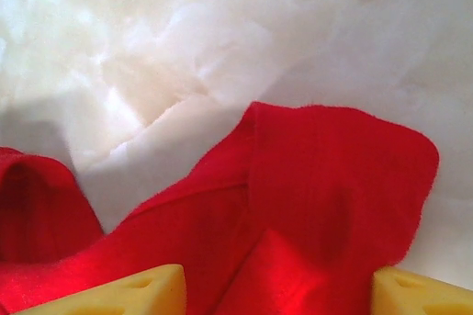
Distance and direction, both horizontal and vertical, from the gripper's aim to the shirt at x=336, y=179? Right by 0.016 m and up by 0.023 m.
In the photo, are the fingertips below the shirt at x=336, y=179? Yes.
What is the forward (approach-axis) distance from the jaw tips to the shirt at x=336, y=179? 0.013 m.
